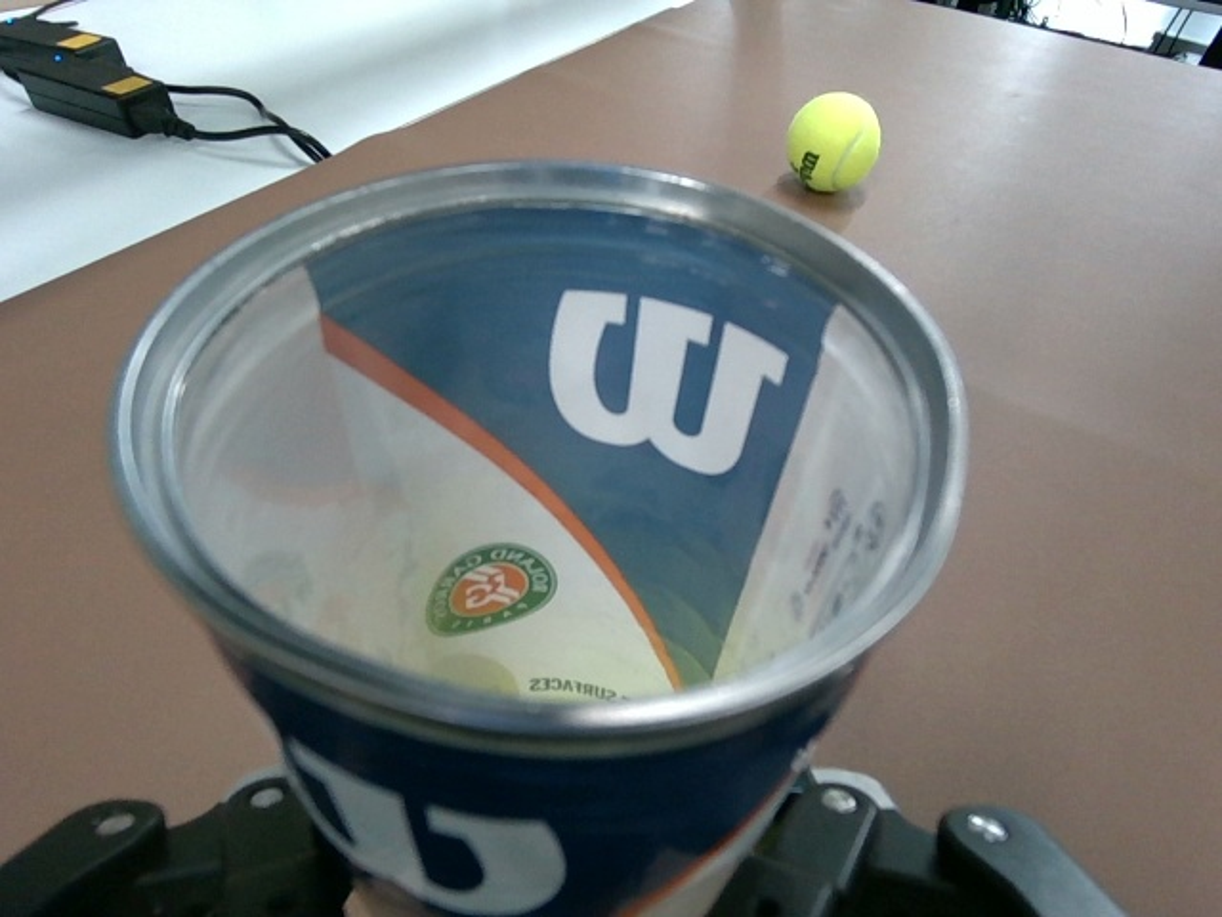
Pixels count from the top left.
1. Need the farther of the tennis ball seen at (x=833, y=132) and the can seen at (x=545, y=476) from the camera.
the tennis ball
